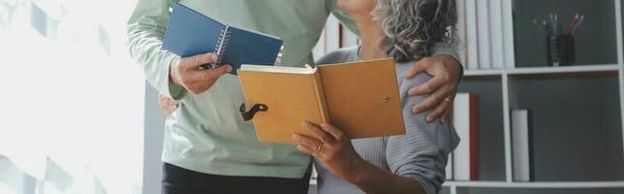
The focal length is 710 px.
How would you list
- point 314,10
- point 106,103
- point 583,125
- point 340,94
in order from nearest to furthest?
point 340,94, point 314,10, point 106,103, point 583,125

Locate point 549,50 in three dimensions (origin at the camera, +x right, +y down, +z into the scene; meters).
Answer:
(0.82, -0.16, 2.44)

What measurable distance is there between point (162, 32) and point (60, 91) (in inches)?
15.4

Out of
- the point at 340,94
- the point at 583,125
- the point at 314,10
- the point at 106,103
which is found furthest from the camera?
the point at 583,125

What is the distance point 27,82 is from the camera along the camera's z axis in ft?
5.61

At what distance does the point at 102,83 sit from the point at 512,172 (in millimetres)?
1341

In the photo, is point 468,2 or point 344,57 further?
point 468,2

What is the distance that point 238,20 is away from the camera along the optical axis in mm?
1600

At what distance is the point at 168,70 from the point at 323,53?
3.62 ft

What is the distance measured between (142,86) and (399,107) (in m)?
1.27

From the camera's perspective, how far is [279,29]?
1637 mm

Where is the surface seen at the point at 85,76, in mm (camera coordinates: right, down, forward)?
(-614, -57, 1931)

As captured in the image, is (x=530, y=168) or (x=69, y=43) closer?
(x=69, y=43)

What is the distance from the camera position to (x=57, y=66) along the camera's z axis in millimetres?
1809

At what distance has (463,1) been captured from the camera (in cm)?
237

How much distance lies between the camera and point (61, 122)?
6.01ft

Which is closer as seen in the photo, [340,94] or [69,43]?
[340,94]

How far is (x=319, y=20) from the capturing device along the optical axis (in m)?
1.73

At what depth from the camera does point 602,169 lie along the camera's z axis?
104 inches

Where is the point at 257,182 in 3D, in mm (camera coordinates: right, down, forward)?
(-119, 189, 1562)

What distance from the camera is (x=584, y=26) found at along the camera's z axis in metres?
2.69

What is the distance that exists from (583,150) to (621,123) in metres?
0.41

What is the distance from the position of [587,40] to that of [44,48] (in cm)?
194
